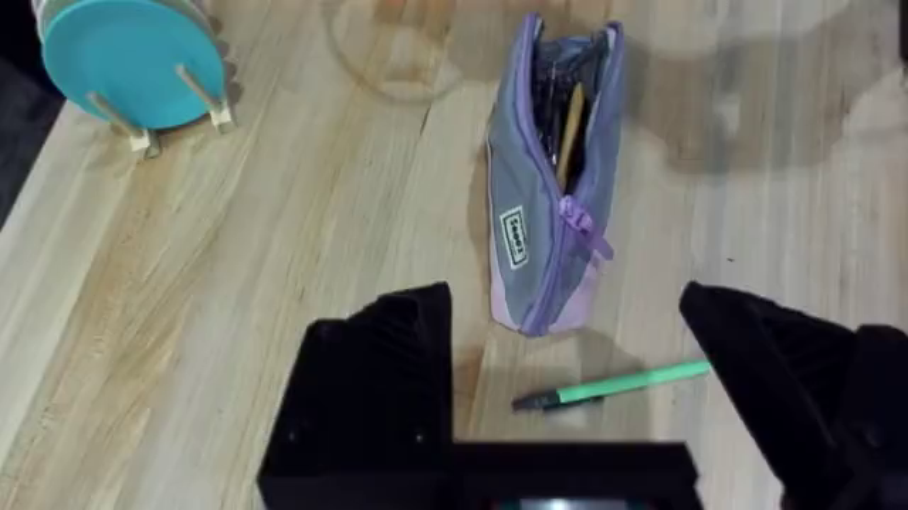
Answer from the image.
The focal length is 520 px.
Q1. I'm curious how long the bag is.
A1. 8.9 inches

